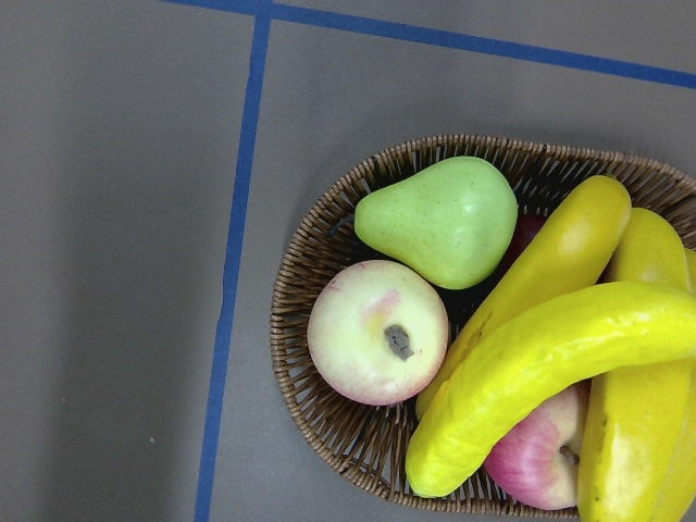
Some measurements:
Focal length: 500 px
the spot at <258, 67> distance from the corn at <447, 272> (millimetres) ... no corn in view
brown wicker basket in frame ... yes
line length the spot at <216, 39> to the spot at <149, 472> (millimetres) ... 292
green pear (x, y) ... <439, 218>
